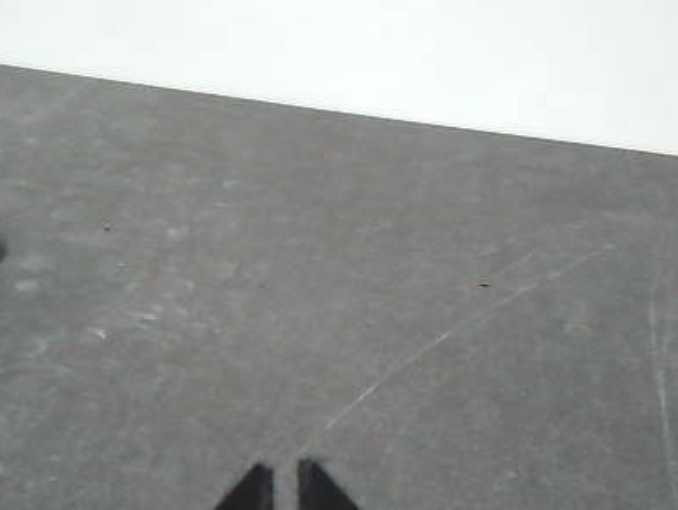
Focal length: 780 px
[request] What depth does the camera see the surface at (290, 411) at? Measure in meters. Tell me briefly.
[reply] The z-distance from the camera to the surface at (290, 411) is 0.336 meters.
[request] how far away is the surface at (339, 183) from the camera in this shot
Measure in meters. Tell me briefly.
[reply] In this image, the depth of the surface at (339, 183) is roughly 0.573 meters.
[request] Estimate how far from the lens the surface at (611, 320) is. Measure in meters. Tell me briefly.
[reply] From the viewpoint of this photo, the surface at (611, 320) is 0.448 meters away.
